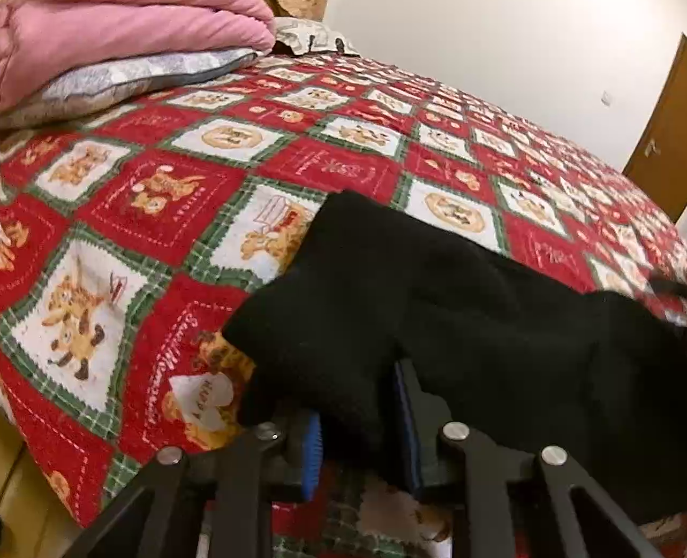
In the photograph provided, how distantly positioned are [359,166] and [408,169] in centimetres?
5.0

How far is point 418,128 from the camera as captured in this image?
42.0cm

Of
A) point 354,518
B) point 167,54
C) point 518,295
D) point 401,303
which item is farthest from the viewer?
point 167,54

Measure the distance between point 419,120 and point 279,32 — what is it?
585 mm

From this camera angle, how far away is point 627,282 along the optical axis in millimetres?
266

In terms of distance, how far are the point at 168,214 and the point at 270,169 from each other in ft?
0.270

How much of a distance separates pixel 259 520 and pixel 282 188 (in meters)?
0.192

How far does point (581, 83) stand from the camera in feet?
4.985

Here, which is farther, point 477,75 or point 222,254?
point 477,75

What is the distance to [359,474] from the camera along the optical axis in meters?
0.108

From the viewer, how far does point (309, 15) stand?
3.945ft

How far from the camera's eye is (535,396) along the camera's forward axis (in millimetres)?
124

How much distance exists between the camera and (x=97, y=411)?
102 mm

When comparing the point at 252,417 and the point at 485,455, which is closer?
the point at 485,455

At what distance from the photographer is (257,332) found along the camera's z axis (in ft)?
0.349

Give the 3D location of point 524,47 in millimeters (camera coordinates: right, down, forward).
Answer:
(1156, -1535, 1499)

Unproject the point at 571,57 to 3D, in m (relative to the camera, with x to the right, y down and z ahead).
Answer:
(1.513, -1.528, 1.430)
